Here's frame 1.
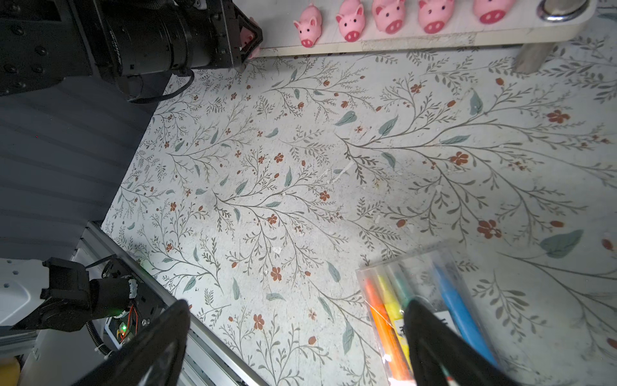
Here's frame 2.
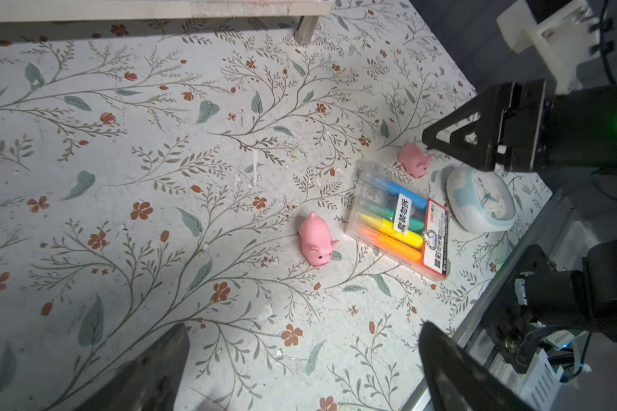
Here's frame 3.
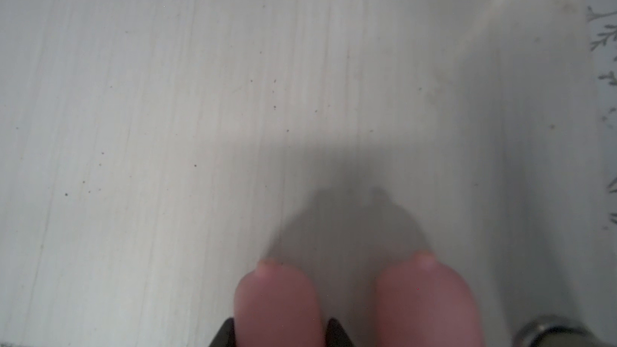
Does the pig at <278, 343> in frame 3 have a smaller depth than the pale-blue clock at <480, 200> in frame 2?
yep
